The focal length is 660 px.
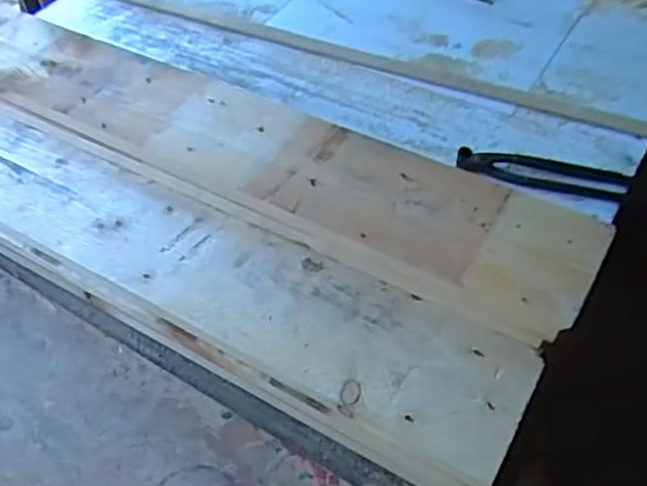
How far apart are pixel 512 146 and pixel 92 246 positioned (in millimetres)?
534

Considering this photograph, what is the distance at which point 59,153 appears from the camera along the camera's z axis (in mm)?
788

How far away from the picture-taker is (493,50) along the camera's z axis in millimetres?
1025

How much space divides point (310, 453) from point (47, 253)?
1.157ft

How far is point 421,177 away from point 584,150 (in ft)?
0.995

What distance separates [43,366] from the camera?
66.6 centimetres

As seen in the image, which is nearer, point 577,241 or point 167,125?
point 577,241

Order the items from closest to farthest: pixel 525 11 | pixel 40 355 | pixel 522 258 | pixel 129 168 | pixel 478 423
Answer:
pixel 478 423 → pixel 522 258 → pixel 40 355 → pixel 129 168 → pixel 525 11

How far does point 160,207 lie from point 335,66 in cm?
42.3

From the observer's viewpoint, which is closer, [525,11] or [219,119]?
[219,119]

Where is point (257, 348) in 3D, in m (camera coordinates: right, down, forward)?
(-0.060, 0.096, 0.598)

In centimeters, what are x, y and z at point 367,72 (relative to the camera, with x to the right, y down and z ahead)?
(6.5, -25.3, 99.5)

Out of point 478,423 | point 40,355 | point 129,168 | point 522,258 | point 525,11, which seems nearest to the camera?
point 478,423

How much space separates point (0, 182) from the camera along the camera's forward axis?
0.761 metres

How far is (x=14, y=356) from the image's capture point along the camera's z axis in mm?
675

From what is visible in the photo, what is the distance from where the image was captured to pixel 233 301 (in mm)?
628

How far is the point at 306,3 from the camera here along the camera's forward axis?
114.0cm

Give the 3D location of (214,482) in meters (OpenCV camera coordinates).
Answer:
(-0.097, 0.214, 0.583)

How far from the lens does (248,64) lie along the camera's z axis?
102.9 cm

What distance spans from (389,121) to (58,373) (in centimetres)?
53.3

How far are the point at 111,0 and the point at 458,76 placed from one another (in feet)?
2.110

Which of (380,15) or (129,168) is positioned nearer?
(129,168)

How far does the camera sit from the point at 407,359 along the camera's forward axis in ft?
1.901
